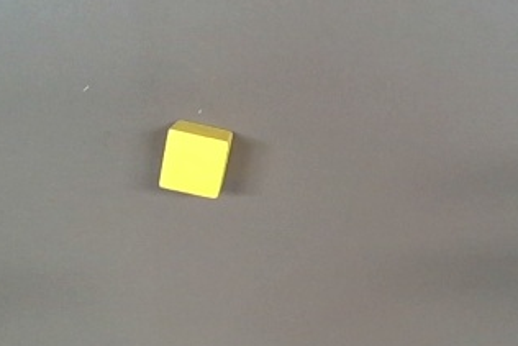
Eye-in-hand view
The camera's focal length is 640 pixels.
The yellow block @ (x=197, y=151) less wide than 1 inch?
A: Yes B: No
=> B: No
distance from camera to the yellow block @ (x=197, y=151)?
A: 8.2 inches B: 12.8 inches C: 5.3 inches D: 19.9 inches
=> D: 19.9 inches
